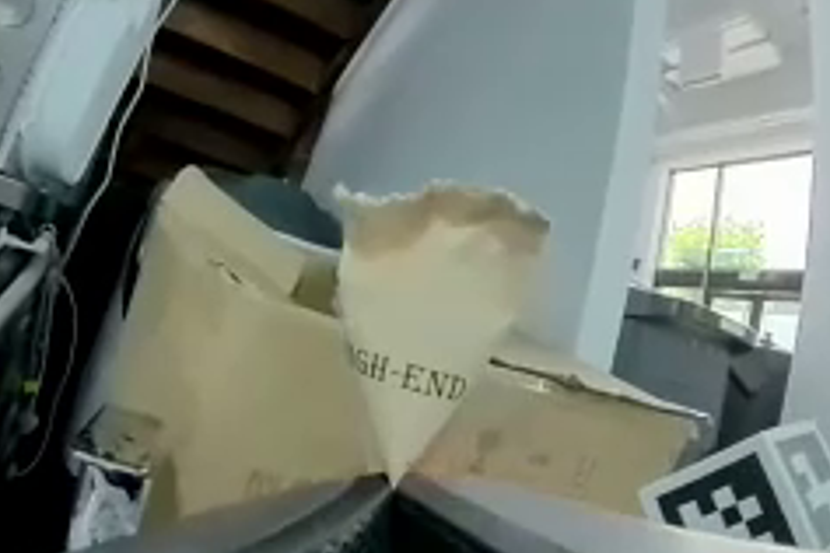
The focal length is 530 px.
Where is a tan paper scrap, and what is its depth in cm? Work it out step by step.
Pixel: (432, 302)
Endpoints: (441, 183), (441, 428)
Size in pixels = 428 - 183 = 245 px
Physical size ≈ 5.2 cm
Distance from the camera = focal length · physical size / size in pixels = 530 · 5.2 / 245 = 11.2 cm
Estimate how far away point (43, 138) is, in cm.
57.3
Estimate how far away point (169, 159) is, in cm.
222.2
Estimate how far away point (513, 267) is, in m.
0.11
